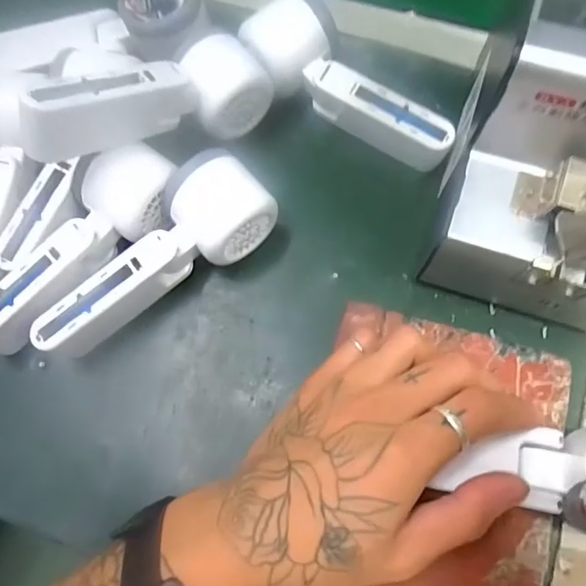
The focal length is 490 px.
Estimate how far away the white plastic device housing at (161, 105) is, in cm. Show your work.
Edges: (19, 113), (271, 82)
Physical span ≈ 16.0 cm
Span in pixels = √((271 - 19)² + (113 - 82)²) = 254 px
Distance from the camera = focal length × physical span / span in pixels = 490 × 16.0 / 254 = 30.9 cm
